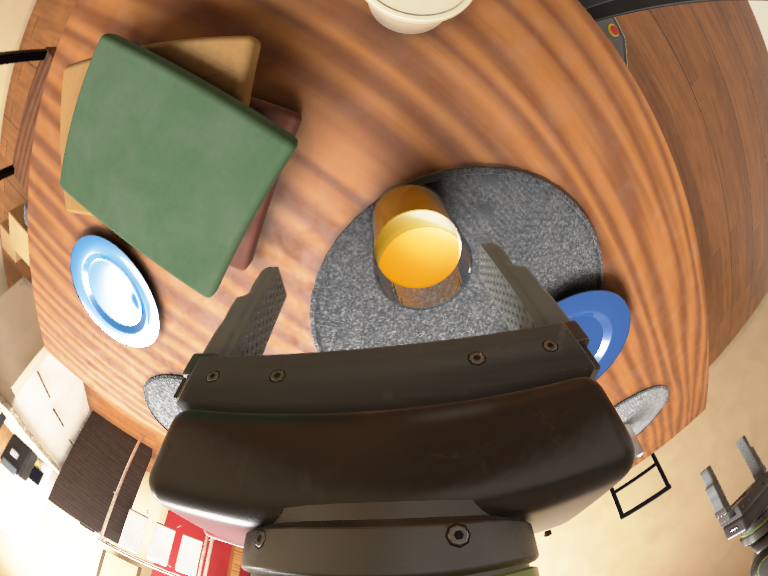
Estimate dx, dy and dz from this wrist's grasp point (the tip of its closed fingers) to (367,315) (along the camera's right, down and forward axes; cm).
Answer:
(-2.1, 4.8, 25.7)

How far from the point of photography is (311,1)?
210 mm

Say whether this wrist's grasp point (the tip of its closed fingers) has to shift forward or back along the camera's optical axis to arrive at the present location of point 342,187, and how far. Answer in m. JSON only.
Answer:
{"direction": "forward", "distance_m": 0.166}

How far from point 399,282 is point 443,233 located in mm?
63

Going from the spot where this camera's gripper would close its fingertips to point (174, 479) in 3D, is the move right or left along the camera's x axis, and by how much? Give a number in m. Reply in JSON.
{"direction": "left", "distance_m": 0.043}

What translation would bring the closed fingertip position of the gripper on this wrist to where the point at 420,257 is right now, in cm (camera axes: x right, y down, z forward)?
(3.6, -1.8, 11.1)

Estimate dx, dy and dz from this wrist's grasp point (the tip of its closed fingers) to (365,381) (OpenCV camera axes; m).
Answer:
(-0.002, 0.032, -0.095)

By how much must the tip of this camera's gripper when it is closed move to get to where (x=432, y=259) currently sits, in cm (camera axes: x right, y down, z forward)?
(4.7, -1.7, 11.3)

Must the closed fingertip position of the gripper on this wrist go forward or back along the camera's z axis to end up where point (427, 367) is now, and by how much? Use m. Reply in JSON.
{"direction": "back", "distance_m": 0.094}

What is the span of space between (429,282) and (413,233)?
54mm

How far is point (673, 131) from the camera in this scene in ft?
2.773

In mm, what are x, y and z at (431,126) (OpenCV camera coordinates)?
(52, -176, 294)

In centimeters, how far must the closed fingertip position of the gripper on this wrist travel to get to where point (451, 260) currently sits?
13.2

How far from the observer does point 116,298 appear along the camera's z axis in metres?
0.394

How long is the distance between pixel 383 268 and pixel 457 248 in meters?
0.071

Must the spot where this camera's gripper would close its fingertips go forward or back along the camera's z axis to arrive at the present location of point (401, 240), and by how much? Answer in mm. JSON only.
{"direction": "forward", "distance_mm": 102}

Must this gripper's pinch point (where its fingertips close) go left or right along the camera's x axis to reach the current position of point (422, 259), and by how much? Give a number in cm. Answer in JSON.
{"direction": "right", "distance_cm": 3.8}

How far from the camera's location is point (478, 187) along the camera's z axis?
328 mm

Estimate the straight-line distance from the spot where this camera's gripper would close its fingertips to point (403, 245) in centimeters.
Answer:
11.0

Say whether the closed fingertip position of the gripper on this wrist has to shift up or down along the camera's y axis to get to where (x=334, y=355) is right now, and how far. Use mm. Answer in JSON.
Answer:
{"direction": "down", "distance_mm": 28}
